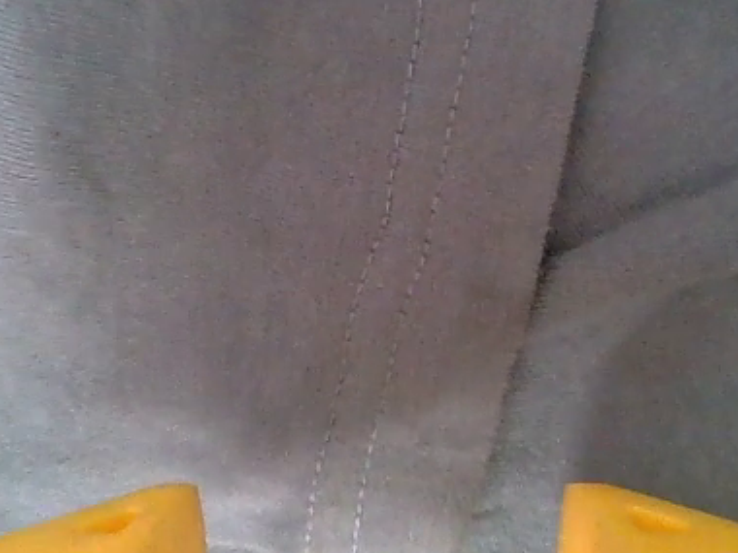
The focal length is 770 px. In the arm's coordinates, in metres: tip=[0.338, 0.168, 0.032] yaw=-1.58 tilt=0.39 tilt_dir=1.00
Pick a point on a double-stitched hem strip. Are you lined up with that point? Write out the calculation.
Double-stitched hem strip: pixel (397, 344)
Spot straight below the gripper: (428, 436)
Error right in the picture ~ -0.004 m
Error up in the picture ~ 0.014 m
Picture right, in the arm's axes = (cos(yaw), sin(yaw)) = (cos(-1.58), sin(-1.58)) = (-0.009, -1.000)
Picture up, in the arm's axes = (-sin(yaw), cos(yaw)) = (1.000, -0.009)
Move = error right * picture right + error up * picture up = -0.004 * (-0.009, -1.000) + 0.014 * (1.000, -0.009) = (0.014, 0.004) m
Target = tip + move = (0.338, 0.168) + (0.014, 0.004) = (0.352, 0.172) m
Distance to move = sqrt(0.014**2 + 0.004**2) = 0.015 m
Lined up (within 0.02 m)? 0.015 < 0.02, so yes
